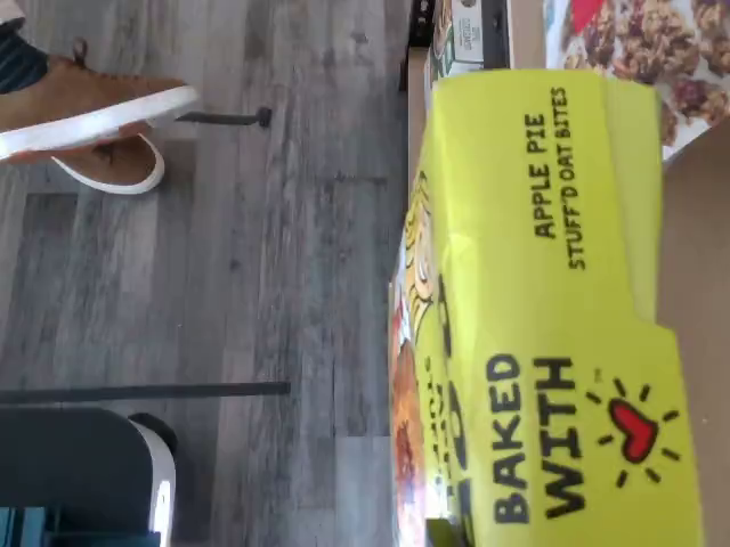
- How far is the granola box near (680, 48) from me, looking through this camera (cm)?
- 25.6 cm.
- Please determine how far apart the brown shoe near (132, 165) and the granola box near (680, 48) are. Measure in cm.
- 97.6 cm.
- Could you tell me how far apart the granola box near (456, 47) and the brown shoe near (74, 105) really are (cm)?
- 54.0 cm.
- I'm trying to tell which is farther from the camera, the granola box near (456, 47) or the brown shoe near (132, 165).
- The brown shoe.
